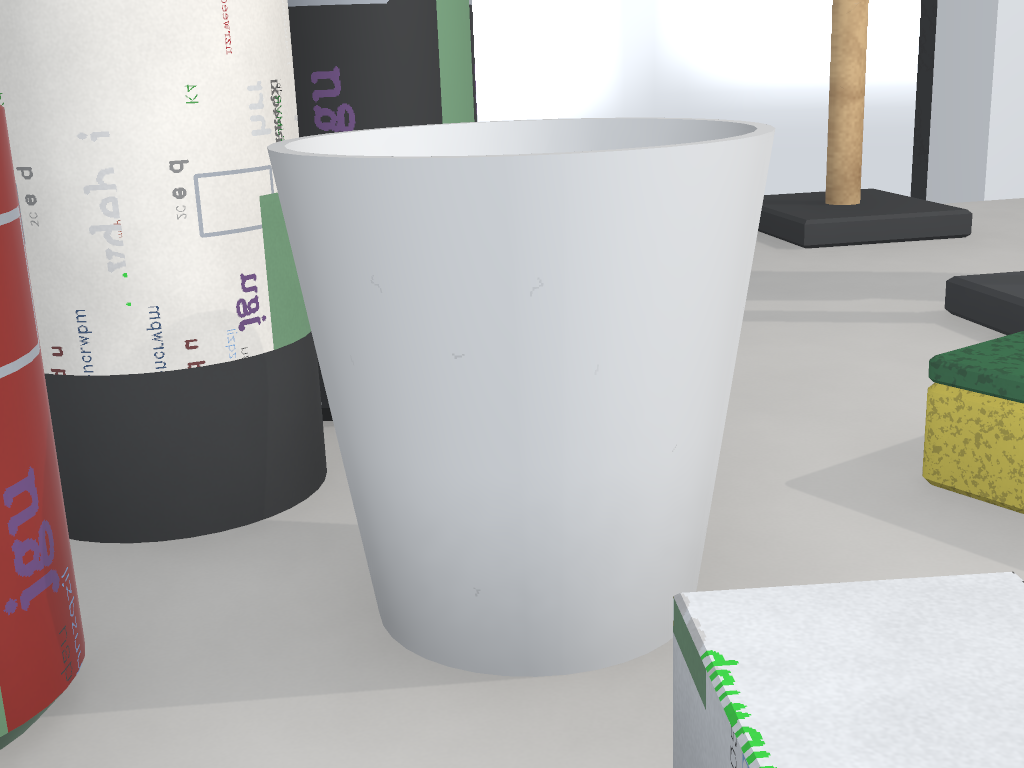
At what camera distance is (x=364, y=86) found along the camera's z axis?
324 mm

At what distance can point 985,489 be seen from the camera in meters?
0.272

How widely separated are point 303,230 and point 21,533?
65 millimetres

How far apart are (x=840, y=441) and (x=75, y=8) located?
0.216 metres

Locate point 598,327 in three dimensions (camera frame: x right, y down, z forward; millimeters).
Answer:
(13, -9, 181)

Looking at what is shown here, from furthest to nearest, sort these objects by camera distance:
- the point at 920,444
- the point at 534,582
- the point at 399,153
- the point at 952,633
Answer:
the point at 920,444 > the point at 399,153 > the point at 534,582 > the point at 952,633

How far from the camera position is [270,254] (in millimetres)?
272

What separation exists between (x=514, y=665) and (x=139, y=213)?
0.125m

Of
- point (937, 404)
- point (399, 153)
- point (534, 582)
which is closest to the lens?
point (534, 582)

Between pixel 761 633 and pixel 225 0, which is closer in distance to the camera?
pixel 761 633

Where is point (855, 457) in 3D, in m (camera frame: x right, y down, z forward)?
(0.090, 0.019, 0.308)

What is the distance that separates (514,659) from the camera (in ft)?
0.673

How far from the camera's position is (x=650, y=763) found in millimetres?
180

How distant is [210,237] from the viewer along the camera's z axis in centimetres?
25.9

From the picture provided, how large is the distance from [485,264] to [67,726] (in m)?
0.105

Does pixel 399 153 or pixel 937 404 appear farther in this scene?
pixel 937 404

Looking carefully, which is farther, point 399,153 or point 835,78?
point 835,78

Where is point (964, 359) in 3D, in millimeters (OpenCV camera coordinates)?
(106, -6, 276)

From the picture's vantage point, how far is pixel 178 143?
0.251 meters

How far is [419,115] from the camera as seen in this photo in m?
0.334

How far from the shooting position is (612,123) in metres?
0.247

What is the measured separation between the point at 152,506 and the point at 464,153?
0.107 metres

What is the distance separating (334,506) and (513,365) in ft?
0.391
